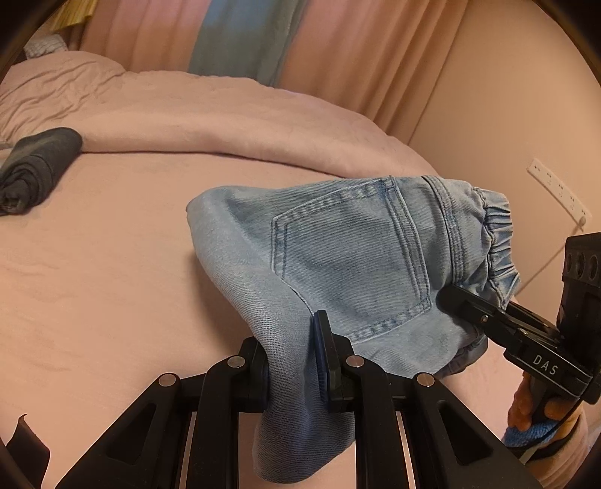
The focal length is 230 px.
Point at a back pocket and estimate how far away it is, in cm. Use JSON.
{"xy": [347, 248], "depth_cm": 14.9}
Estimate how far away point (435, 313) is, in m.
0.151
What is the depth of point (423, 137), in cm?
118.7
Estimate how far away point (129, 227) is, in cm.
24.3
